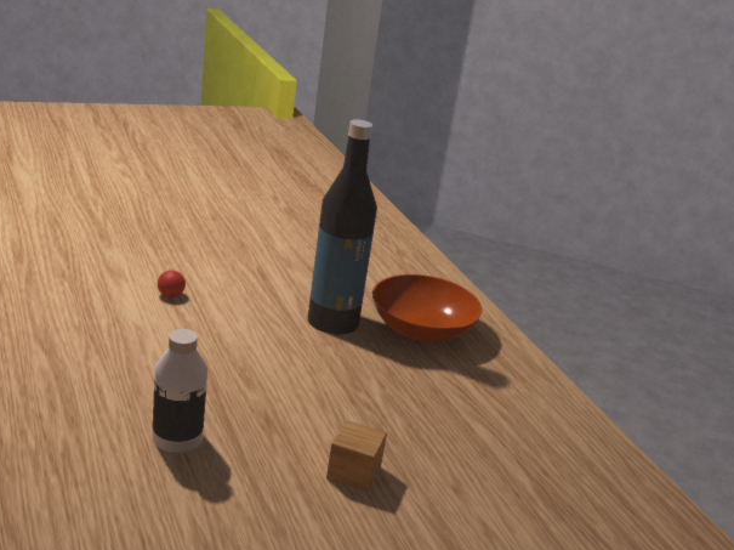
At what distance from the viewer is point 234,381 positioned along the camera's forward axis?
3.855 feet

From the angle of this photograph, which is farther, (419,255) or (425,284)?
(419,255)

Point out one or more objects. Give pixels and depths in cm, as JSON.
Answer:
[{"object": "bottle", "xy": [345, 241], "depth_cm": 124.7}, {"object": "bowl", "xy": [426, 307], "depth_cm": 140.4}, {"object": "cube", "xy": [356, 455], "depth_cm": 100.3}]

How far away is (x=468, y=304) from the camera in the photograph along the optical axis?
4.521ft

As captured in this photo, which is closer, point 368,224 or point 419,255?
point 368,224

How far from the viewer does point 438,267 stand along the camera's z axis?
1.557 meters

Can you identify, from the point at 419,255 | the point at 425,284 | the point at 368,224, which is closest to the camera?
the point at 368,224

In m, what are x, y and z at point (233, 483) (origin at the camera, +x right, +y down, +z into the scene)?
(-0.144, 0.226, 1.003)

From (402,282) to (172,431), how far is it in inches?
19.41

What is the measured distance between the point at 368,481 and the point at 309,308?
0.369m

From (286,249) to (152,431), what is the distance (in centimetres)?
54.3

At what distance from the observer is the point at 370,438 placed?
1024 mm

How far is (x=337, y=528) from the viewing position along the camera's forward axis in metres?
0.961

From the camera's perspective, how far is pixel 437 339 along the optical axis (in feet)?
4.244

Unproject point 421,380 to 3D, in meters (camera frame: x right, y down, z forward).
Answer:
(0.074, 0.142, 1.236)

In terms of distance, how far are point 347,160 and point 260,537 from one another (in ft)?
1.687

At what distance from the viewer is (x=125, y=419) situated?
42.43 inches

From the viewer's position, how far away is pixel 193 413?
102.1 centimetres
